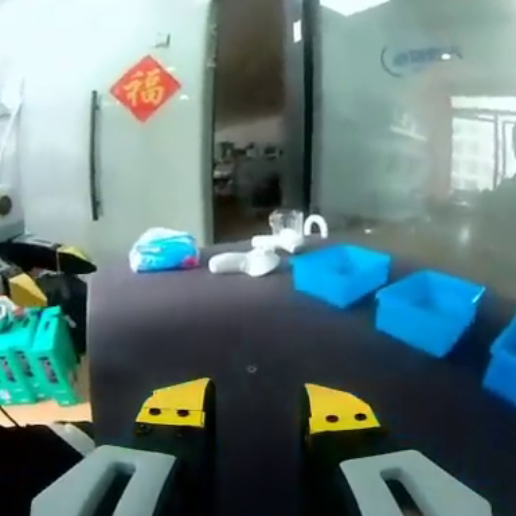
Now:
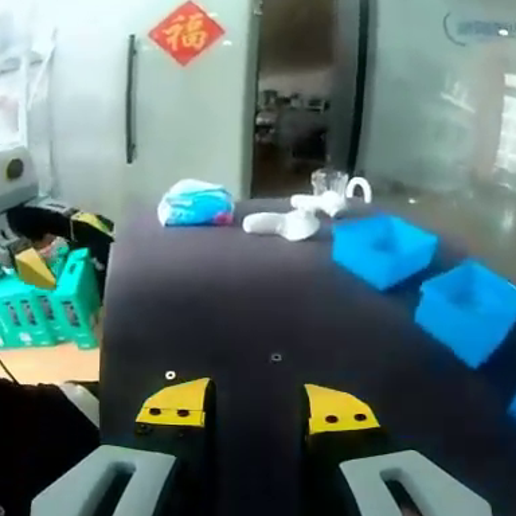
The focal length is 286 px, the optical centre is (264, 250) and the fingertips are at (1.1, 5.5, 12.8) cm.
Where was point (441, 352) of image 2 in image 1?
[405, 350]
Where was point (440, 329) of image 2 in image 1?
[400, 330]
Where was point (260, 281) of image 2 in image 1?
[229, 312]
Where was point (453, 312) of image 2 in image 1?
[412, 313]
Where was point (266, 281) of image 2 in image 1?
[235, 311]
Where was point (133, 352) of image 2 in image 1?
[121, 379]
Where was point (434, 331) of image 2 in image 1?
[395, 332]
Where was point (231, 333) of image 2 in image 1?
[210, 356]
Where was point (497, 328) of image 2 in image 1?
[458, 321]
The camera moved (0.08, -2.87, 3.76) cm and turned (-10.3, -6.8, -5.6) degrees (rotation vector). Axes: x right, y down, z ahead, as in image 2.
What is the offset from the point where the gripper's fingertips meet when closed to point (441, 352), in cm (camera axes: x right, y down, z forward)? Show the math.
In image 1: (405, 350)
Lens distortion: too large to triangulate
Estimated depth ≈ 26.4 cm
Right of the camera ≈ 20.1 cm
Down from the camera ≈ 11.6 cm
From the fingertips = (right, down, depth) - fingertips = (20.1, 11.6, 26.4) - (1.1, 5.5, 12.8) = (19.0, 6.1, 13.6) cm
Between the fingers? no
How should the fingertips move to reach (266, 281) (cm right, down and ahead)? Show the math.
In image 1: (235, 311)
Lens distortion: too large to triangulate
Estimated depth ≈ 38.5 cm
Right of the camera = (x - centre x) * depth / focal length = (266 - 264) * 38.5 / 286 = 0.3 cm
Down from the camera = (y - centre y) * depth / focal length = (281 - 250) * 38.5 / 286 = 4.2 cm
From the fingertips = (right, down, depth) - fingertips = (0.3, 4.2, 38.5) - (1.1, 5.5, 12.8) = (-0.8, -1.3, 25.7) cm
Between the fingers? no
